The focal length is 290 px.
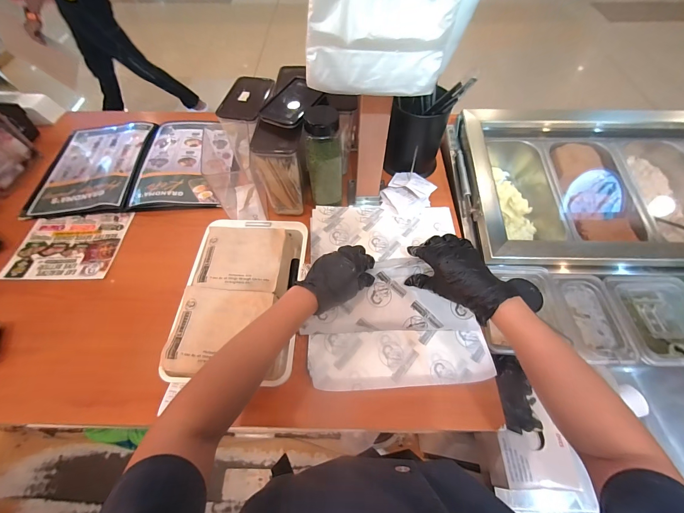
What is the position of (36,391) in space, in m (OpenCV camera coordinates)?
(-0.512, 0.227, 0.489)

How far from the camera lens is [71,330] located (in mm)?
525

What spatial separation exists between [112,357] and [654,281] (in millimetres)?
1048

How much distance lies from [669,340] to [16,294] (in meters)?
1.209

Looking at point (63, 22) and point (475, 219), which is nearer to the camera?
point (475, 219)

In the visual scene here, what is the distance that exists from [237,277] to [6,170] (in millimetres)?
698

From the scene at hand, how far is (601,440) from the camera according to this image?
0.294 meters

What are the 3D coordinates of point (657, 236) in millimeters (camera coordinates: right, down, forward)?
(652, -41, 601)

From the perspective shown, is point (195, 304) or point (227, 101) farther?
point (227, 101)

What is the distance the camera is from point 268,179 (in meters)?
0.567

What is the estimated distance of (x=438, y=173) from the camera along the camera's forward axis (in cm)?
72.0

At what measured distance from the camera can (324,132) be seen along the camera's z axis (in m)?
0.523

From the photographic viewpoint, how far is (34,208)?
0.659m

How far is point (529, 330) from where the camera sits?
1.153 feet

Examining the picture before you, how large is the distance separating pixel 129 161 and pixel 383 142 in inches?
24.77

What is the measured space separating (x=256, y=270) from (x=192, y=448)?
27.7cm

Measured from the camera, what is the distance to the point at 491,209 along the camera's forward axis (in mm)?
598

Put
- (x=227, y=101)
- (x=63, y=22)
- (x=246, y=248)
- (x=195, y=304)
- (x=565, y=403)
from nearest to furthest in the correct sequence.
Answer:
(x=565, y=403) < (x=195, y=304) < (x=246, y=248) < (x=227, y=101) < (x=63, y=22)

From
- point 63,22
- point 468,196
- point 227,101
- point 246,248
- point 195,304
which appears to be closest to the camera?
point 195,304

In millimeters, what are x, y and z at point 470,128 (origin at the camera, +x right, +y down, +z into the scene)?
(304, -302, 689)

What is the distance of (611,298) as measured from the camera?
0.558 meters

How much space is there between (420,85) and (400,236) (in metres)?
0.294

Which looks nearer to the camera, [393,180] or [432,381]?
[432,381]
